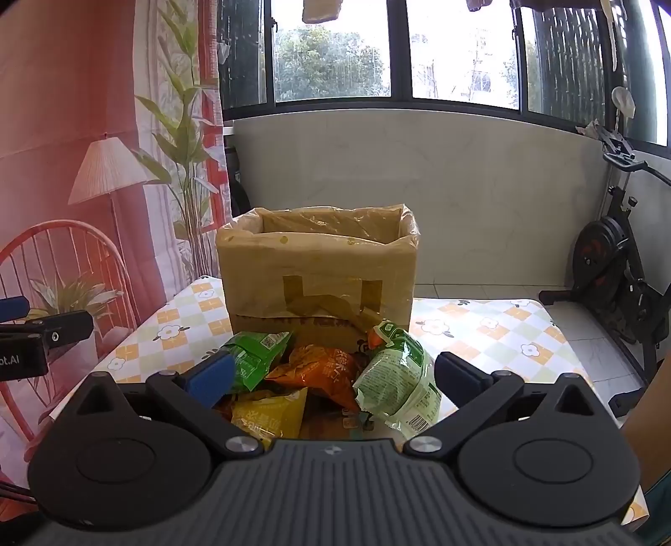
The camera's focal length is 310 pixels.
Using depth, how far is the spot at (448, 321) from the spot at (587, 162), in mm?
1615 millimeters.
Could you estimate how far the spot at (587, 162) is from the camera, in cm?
128.2 centimeters.
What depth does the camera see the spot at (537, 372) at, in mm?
440 millimeters.
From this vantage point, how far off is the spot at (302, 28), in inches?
53.2 inches.
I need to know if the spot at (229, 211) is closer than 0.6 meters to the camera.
Nope.
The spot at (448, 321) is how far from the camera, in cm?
60.9 centimeters.
